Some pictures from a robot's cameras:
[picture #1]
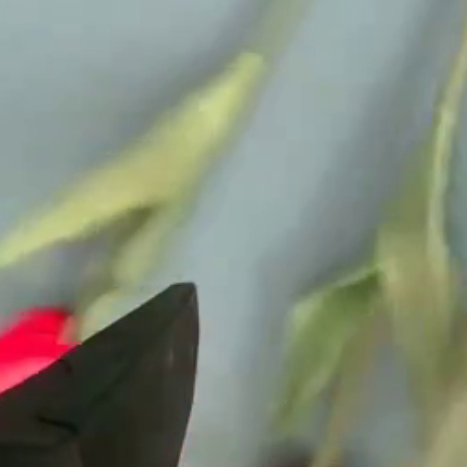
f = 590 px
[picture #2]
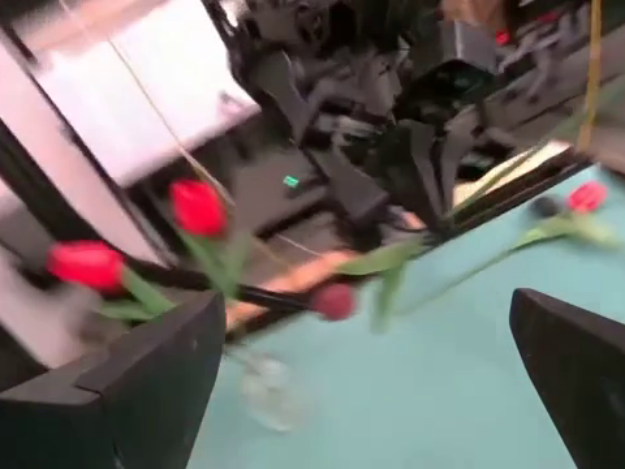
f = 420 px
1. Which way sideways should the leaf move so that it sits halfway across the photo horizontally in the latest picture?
right
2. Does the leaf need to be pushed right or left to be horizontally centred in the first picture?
left
